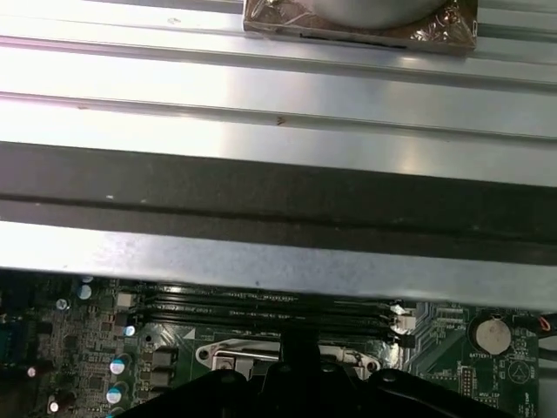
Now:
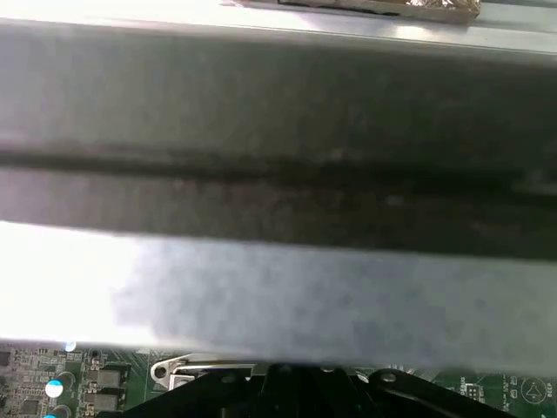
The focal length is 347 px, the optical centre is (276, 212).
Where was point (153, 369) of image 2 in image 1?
[198, 352]
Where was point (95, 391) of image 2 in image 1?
[149, 370]
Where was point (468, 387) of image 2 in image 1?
[464, 369]
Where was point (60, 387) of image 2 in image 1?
[122, 366]
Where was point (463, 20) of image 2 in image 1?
[461, 53]
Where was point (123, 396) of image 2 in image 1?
[172, 374]
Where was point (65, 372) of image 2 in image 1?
[124, 354]
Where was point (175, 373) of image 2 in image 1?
[217, 355]
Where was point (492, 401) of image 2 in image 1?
[483, 380]
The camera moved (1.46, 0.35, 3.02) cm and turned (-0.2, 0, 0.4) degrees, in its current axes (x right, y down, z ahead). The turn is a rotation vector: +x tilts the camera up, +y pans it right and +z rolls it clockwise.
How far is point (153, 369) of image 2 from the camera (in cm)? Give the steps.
In image 1: (198, 352)
Lens distortion: small
With the camera's turn undone = (198, 352) rotated by (0.2, 0, -0.4) degrees = (199, 351)
Disparity in x = 199 - 153 = 46 px
Pixels from centre = 199 - 276 = -77 px
Depth = (focal length * move right - pixels from centre * move ahead) / disparity = (347 * 1.46 - (-77) * 3.02) / 46 = (506.62 - (-232.54)) / 46 = 739.16 / 46 = 16.1 cm
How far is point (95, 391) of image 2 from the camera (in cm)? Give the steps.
In image 1: (149, 370)
Lens distortion: small
With the camera's turn undone = (149, 370) rotated by (0.2, 0, -0.4) degrees = (150, 369)
Disparity in x = 150 - 95 = 55 px
Pixels from centre = 150 - 276 = -126 px
Depth = (focal length * move right - pixels from centre * move ahead) / disparity = (347 * 1.46 - (-126) * 3.02) / 55 = (506.62 - (-380.52)) / 55 = 887.14 / 55 = 16.1 cm
